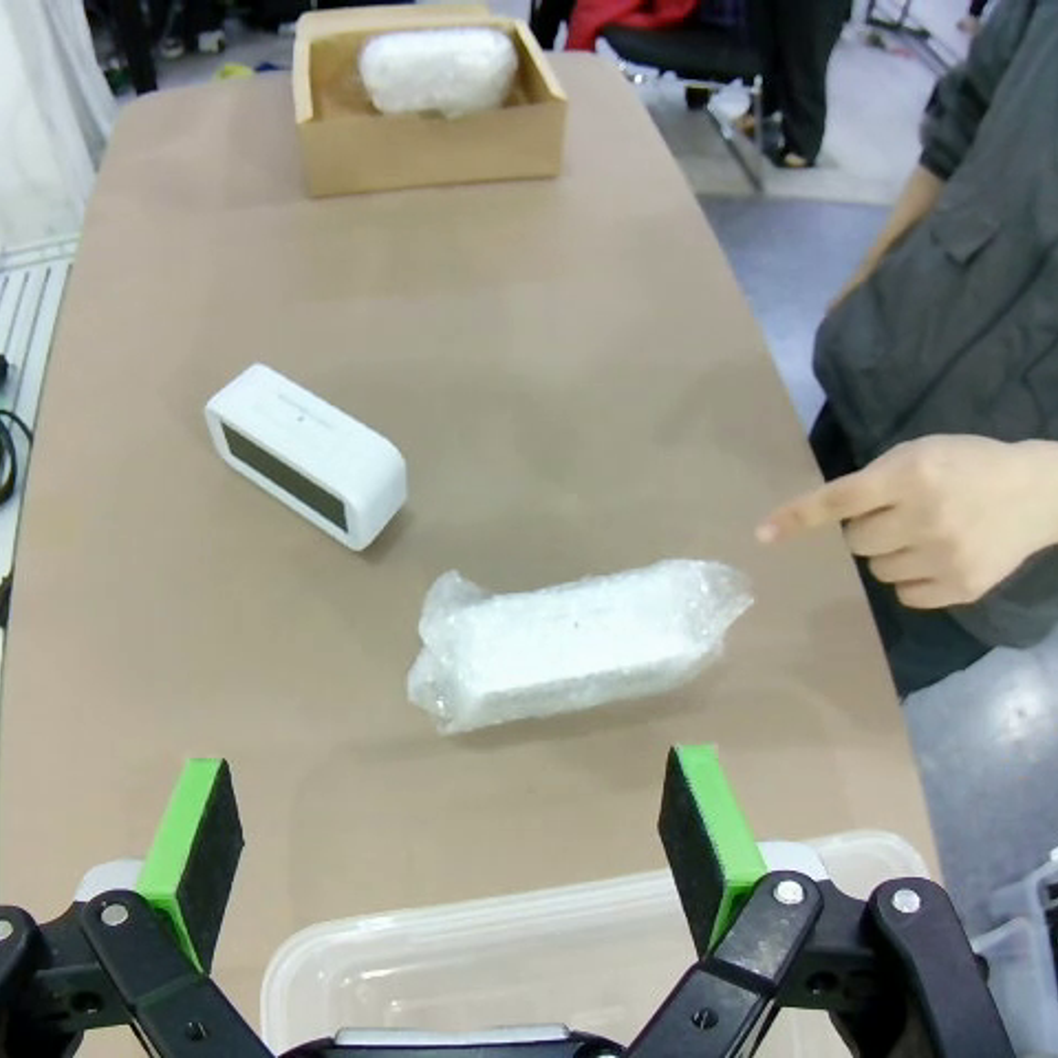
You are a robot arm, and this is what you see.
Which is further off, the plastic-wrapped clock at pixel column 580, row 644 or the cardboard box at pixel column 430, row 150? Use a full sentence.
Between the plastic-wrapped clock at pixel column 580, row 644 and the cardboard box at pixel column 430, row 150, the object deeper in the scene is the cardboard box.

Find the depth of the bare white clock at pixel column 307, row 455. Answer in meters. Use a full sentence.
The camera is separated from the bare white clock at pixel column 307, row 455 by 0.481 meters.

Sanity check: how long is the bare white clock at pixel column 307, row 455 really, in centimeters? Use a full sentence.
In the real world, the longest dimension of the bare white clock at pixel column 307, row 455 is about 14.0 centimeters.

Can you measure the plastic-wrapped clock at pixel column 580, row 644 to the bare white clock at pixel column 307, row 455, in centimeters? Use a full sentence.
The actual distance between the plastic-wrapped clock at pixel column 580, row 644 and the bare white clock at pixel column 307, row 455 is close to 19.8 centimeters.

